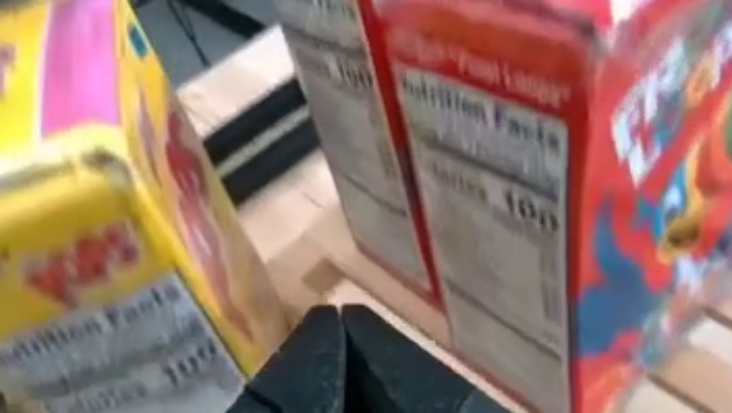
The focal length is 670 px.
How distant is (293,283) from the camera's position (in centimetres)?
22.6

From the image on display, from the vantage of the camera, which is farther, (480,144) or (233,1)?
(233,1)

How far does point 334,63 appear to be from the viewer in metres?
0.156

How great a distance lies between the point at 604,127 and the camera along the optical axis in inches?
4.06

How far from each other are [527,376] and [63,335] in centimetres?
10.9

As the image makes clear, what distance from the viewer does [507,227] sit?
128mm

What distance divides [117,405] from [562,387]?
0.096 metres

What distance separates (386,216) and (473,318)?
3.8 centimetres

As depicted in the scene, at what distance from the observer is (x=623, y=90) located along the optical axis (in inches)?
4.03

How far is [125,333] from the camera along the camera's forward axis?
0.347 ft

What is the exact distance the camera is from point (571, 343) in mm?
140

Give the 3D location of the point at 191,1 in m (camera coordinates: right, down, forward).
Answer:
(-0.688, -0.808, 2.589)

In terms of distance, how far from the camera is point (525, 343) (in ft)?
0.504

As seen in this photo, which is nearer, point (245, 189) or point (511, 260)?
point (511, 260)

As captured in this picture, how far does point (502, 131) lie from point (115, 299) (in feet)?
0.221

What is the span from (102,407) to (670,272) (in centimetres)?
12.0

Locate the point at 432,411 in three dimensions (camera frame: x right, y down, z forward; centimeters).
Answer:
(0.7, 2.1, 7.0)

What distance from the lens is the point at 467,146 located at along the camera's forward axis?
4.76 inches

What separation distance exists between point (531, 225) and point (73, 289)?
0.077 m

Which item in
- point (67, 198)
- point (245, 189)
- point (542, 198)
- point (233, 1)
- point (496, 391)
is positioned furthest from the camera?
point (233, 1)

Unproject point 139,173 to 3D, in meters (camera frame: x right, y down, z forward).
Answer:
(-0.033, -0.005, 0.095)

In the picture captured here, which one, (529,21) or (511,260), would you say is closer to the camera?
(529,21)

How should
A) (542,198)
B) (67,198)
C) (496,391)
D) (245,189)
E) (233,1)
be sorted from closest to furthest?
(67,198) → (542,198) → (496,391) → (245,189) → (233,1)
